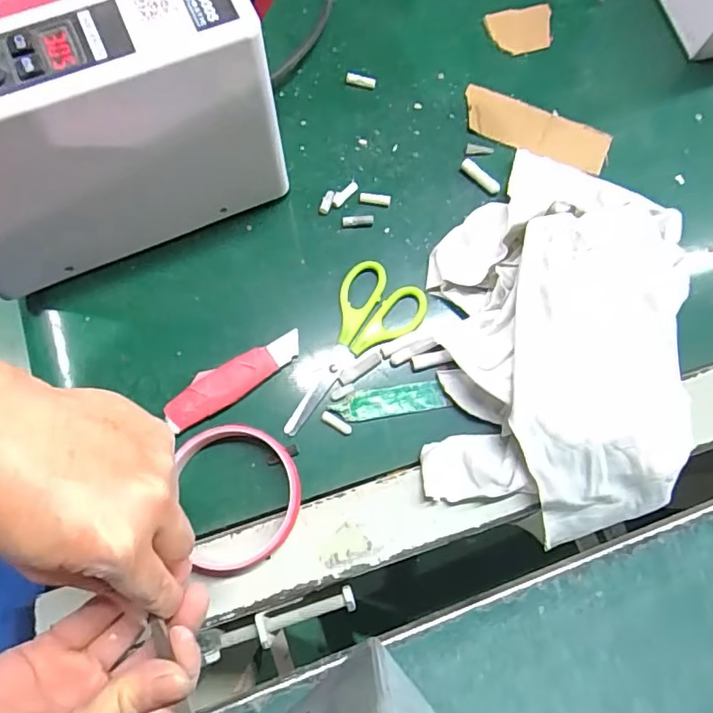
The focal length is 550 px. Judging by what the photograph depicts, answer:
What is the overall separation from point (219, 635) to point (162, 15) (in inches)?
13.55

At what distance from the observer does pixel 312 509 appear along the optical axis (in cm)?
34.1

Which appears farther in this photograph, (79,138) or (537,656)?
(537,656)

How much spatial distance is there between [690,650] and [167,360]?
38.3 centimetres

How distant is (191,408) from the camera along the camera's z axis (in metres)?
0.35

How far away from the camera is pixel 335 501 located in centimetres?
34.3

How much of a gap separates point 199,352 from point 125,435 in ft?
0.53

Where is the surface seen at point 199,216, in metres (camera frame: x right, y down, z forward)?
(-0.109, -0.097, 0.379)

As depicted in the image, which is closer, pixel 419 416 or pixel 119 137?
pixel 119 137

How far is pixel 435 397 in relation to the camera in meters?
0.36

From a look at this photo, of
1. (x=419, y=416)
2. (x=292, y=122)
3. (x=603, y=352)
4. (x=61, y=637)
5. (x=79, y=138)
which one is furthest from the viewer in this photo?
(x=292, y=122)

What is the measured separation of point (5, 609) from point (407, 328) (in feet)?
0.96

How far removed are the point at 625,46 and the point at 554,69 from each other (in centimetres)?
6.6

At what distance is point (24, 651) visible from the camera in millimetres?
236

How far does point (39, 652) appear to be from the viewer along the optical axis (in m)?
0.24

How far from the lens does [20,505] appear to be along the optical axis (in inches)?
7.19

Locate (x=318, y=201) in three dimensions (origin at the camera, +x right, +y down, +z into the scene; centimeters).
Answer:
(-2.8, -11.4, 40.2)

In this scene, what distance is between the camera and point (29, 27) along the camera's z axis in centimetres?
25.7

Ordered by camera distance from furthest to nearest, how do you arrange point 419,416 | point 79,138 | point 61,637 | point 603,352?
point 419,416
point 603,352
point 79,138
point 61,637

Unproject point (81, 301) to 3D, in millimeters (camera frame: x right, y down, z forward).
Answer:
(-190, -38, 377)

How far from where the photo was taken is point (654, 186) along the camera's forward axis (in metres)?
0.41

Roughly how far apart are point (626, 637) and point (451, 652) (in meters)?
0.11
